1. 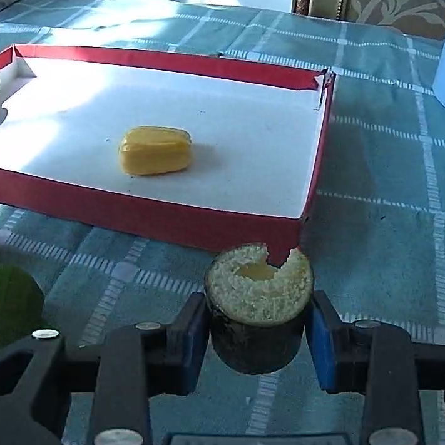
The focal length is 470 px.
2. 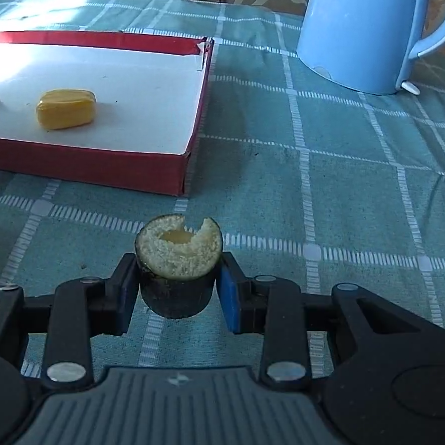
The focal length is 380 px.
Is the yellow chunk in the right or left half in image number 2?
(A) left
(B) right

(A)

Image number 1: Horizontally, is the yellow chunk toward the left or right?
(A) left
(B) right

(A)

